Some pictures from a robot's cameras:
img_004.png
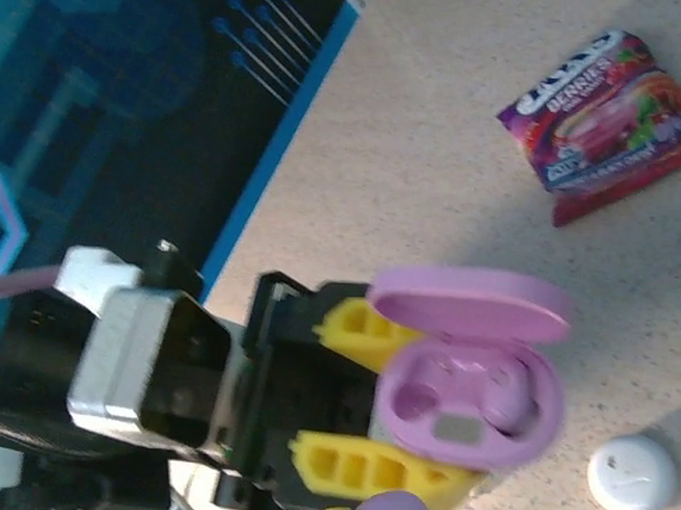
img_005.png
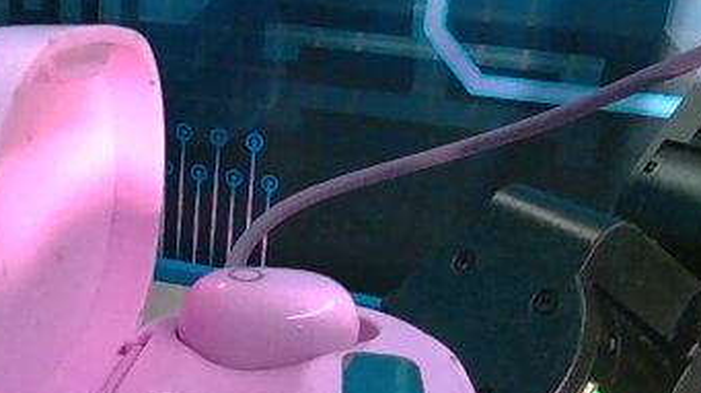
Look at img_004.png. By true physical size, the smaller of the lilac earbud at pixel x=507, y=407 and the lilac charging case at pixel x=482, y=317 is the lilac earbud.
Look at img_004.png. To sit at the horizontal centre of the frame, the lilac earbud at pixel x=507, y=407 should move left.
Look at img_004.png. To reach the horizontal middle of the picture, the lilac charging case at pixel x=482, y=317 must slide left.
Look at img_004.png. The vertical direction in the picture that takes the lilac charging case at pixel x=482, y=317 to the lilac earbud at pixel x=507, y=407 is down.
